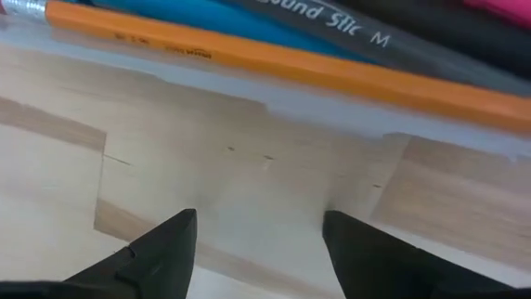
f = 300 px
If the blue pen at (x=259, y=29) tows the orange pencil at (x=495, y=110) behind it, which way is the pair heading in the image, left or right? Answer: Left.
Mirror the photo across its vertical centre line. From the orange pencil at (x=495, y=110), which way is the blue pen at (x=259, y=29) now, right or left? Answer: Right.
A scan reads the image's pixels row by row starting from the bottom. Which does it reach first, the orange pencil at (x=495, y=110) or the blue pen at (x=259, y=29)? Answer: The orange pencil.
